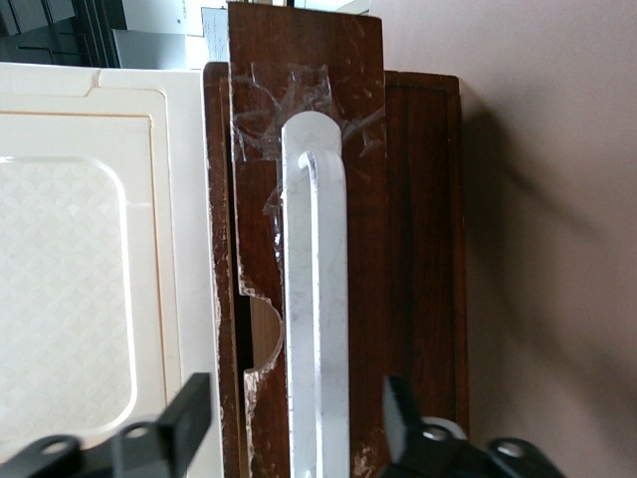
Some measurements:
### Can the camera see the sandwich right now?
Nope.

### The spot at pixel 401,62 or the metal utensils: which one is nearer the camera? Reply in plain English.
I can't find the metal utensils in this picture.

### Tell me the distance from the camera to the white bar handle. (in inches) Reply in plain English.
Roughly 6.2 inches from the viewpoint.

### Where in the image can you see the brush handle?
I don't see any brush handle in this image.

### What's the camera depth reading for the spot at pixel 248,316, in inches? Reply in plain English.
Close to 11.6 inches.

